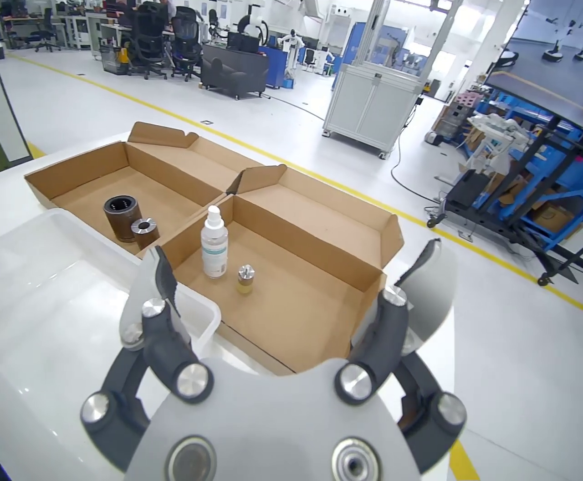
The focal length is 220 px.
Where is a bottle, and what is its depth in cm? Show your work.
Location: (214, 243)
Edge pixels: (201, 242), (228, 241)
Apparent span = √((228 - 201)² + (242 - 241)²) = 27 px
Actual span ≈ 3.8 cm
Depth = focal length · actual span / apparent span = 220 · 3.8 / 27 = 31.0 cm
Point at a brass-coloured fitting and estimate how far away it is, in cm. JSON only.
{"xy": [245, 277], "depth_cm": 33.8}
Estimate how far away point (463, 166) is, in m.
3.028
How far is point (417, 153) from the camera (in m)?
2.971
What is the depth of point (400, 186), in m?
2.132
